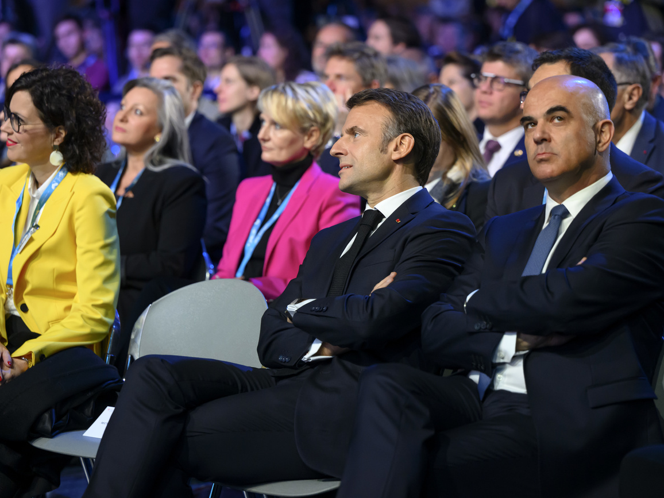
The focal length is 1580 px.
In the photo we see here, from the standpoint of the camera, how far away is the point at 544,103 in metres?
4.87

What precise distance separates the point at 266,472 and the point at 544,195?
1817 mm

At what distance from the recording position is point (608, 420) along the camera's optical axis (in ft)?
13.3

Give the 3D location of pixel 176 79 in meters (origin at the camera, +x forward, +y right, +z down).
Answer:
(10.61, -1.04, -1.14)

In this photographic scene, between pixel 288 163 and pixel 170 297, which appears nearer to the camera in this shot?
pixel 170 297

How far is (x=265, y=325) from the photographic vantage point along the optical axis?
5.15 metres

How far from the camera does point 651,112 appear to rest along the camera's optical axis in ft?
28.4

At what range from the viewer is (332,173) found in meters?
8.66

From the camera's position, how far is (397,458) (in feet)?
12.8

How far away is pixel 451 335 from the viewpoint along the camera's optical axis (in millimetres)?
4433

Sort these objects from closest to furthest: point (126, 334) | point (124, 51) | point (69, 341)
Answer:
point (69, 341), point (126, 334), point (124, 51)

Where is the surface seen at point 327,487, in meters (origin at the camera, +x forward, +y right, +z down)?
(4.30, -0.01, 0.65)

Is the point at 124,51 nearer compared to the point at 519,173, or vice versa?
the point at 519,173

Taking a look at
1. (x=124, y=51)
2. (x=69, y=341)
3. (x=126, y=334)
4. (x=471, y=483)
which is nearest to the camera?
(x=471, y=483)

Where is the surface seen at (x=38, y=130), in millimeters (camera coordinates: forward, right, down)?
(6028, -1120, -451)

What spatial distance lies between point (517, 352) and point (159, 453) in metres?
1.07

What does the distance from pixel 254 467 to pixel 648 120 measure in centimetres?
340

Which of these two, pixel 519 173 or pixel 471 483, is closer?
pixel 471 483

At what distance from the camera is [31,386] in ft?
16.8

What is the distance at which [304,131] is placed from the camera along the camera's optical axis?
25.0 ft

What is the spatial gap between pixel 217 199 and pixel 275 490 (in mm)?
5575

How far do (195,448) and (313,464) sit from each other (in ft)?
1.50

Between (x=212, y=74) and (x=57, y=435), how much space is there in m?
10.0
